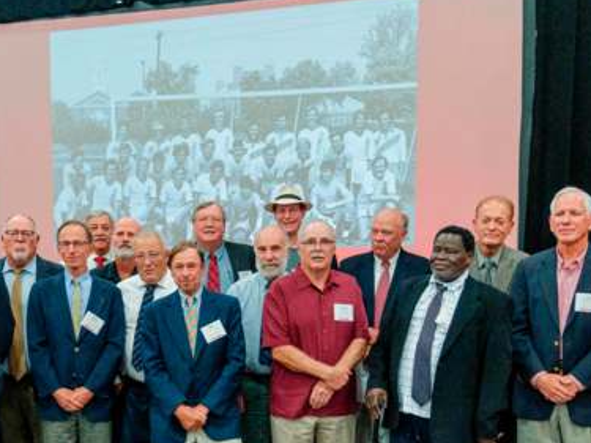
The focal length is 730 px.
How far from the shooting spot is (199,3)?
548cm

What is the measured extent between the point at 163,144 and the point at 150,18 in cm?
93

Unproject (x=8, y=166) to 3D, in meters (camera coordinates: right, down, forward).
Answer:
(-2.34, -0.46, 5.81)

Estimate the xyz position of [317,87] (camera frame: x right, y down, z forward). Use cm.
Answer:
(14, -93, 530)

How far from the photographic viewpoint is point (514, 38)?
15.6ft

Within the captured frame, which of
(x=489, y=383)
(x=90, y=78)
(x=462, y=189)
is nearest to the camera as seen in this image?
(x=489, y=383)

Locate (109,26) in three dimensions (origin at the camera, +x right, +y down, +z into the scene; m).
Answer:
(-1.44, -1.49, 5.67)

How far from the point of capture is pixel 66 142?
19.0 feet

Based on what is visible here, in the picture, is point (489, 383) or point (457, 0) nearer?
point (489, 383)

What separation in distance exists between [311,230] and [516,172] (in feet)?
6.48

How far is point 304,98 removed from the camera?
17.4 ft

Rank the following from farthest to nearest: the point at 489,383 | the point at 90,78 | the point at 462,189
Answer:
the point at 90,78 → the point at 462,189 → the point at 489,383

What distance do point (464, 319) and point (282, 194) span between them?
1.27 metres

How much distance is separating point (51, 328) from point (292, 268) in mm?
1286

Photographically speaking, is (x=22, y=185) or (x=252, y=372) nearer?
(x=252, y=372)

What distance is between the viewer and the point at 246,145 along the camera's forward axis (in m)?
5.43

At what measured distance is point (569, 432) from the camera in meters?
3.12

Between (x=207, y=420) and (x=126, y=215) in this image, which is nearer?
(x=207, y=420)

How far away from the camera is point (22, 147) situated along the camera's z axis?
581 cm

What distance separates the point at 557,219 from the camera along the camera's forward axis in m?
3.21

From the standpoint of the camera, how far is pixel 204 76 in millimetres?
5505

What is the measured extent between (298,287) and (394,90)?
88.6 inches

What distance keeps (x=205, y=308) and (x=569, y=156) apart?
7.83 feet
